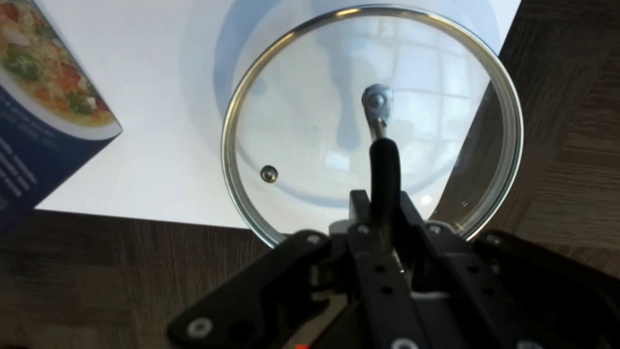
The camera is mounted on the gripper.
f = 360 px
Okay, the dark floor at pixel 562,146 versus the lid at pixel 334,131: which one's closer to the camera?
The lid.
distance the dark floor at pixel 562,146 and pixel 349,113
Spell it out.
Thirty-eight inches.
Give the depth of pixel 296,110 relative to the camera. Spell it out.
Eight inches.
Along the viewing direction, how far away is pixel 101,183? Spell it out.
Ten inches.
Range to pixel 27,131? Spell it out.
Six inches.
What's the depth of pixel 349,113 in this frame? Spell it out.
Eight inches.
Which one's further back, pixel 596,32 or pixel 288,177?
Pixel 596,32.
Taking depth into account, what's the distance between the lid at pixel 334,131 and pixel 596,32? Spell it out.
Thirty-five inches.
